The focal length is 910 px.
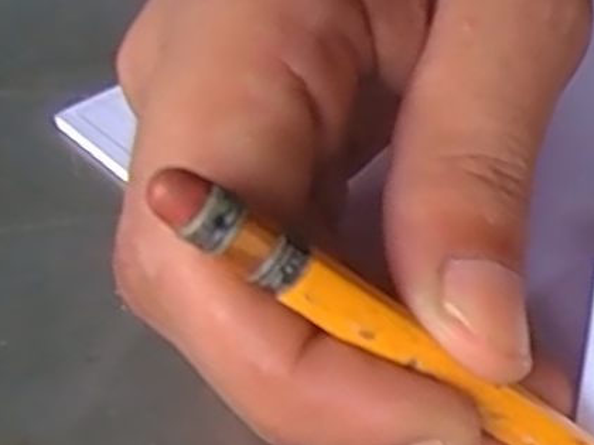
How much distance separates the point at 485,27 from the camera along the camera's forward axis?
128mm

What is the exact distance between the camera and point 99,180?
212 millimetres

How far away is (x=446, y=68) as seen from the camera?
0.128 m

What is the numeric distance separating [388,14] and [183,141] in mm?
38

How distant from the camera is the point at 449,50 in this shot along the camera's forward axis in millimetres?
129

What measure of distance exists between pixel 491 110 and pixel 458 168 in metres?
0.010

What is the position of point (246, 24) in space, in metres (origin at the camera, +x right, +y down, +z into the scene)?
(-0.006, -0.025, 0.115)

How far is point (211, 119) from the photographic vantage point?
0.111 m

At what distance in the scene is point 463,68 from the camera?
127 mm

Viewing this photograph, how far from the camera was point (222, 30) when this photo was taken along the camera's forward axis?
11.5 centimetres

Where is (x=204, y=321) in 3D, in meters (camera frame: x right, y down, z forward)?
(-0.010, 0.011, 0.106)

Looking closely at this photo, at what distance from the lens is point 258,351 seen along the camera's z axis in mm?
105

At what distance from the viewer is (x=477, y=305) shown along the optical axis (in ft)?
0.370

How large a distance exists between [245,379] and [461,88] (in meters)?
0.051

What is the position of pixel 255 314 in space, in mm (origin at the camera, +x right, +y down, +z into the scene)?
(-4, 10, 105)
